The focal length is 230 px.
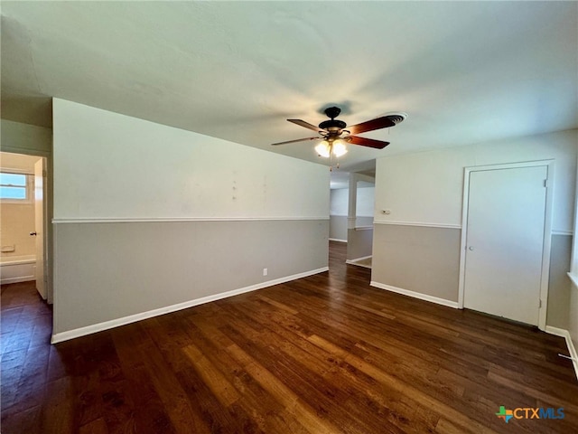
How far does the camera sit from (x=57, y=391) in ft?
5.65

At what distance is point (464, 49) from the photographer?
1.42 metres

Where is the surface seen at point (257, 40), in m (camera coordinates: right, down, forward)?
(-0.19, -1.09, 1.41)

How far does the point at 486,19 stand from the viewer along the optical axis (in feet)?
3.93

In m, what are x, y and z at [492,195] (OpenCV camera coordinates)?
(2.80, -0.29, 3.13)

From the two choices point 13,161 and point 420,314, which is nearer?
point 420,314

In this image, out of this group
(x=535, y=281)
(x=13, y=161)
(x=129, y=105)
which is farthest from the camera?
(x=13, y=161)

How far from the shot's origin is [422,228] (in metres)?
3.80

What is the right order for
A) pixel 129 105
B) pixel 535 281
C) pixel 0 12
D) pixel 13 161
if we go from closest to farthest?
pixel 0 12, pixel 129 105, pixel 535 281, pixel 13 161

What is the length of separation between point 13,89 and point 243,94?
2.07 m

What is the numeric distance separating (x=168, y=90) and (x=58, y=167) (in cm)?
143

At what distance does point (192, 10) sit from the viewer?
47.6 inches

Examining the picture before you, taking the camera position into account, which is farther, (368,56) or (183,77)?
(183,77)

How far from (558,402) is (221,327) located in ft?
9.82

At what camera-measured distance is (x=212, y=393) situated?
174 centimetres

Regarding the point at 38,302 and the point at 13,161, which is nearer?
the point at 38,302

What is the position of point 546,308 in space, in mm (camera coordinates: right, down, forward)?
(3124, 1111, 2760)

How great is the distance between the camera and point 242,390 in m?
1.78

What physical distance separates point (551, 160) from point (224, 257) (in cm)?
446

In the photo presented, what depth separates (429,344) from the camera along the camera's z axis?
2449mm

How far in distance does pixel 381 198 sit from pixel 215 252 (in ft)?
10.2

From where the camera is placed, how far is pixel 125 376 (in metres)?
1.89

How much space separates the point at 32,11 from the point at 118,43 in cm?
38
